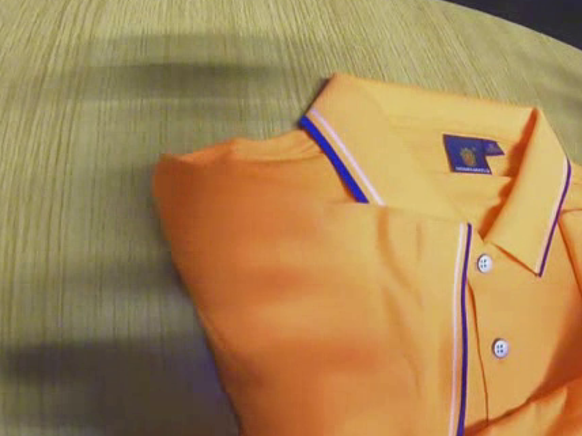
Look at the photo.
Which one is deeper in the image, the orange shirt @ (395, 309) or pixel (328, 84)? Pixel (328, 84).
